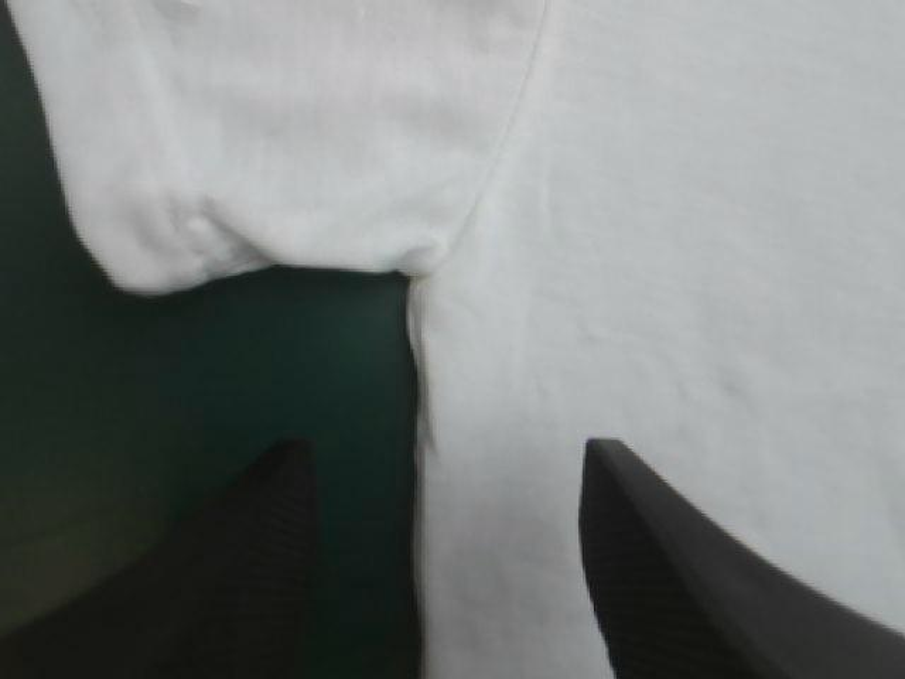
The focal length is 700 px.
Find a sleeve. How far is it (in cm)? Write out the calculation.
Location: (234, 135)
Opposite edges: (54, 147), (498, 147)
Size in the image = 498 - 54 = 444 px
True size ≈ 8.3 cm
Distance from the camera = focal length · true size / size in the image = 700 · 8.3 / 444 = 13.1 cm
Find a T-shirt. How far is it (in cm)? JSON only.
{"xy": [637, 204], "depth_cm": 14.9}
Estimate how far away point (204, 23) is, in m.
0.14
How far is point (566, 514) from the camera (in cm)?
13.8
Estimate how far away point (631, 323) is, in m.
0.15
